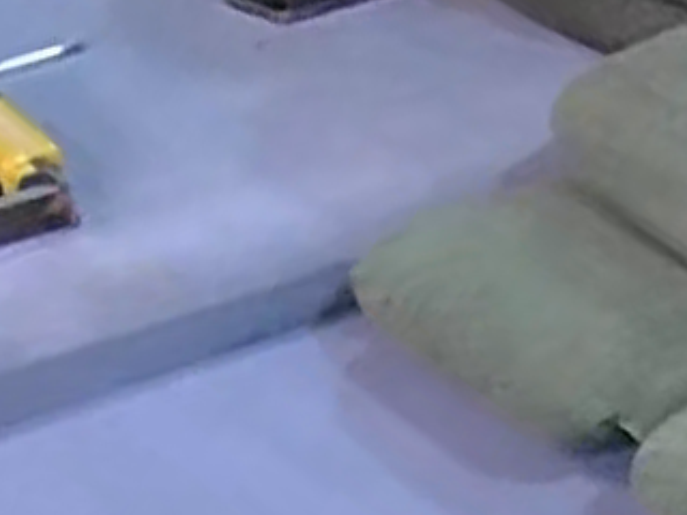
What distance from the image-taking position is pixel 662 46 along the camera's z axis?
3.066ft

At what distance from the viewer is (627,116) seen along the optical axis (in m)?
0.84

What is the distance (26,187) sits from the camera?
891mm

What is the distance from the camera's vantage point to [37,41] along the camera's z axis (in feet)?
3.77

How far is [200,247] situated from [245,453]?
16.0cm

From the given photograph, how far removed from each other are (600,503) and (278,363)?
189 millimetres

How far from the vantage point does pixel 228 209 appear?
924 millimetres

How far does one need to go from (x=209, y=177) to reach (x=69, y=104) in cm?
13.6

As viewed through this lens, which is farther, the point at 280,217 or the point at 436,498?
the point at 280,217

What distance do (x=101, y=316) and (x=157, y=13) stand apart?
17.64 inches

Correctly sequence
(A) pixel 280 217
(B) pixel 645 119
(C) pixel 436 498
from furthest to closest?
1. (A) pixel 280 217
2. (B) pixel 645 119
3. (C) pixel 436 498

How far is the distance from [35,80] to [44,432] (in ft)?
1.18

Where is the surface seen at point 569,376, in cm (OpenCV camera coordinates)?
(10.8, 5.7, 73.8)

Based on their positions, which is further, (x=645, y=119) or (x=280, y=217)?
(x=280, y=217)

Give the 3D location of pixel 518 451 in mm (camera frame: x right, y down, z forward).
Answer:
(88, 97, 777)

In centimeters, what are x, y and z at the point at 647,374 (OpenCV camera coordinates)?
(14.5, 5.6, 73.8)

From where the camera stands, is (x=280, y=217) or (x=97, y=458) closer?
(x=97, y=458)

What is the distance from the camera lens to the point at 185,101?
105.5 centimetres

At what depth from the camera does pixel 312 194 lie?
0.95 meters

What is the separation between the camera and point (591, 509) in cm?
74.1

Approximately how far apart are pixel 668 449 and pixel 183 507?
226 millimetres

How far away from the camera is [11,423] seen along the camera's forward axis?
30.62 inches

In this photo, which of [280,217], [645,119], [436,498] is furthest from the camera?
[280,217]
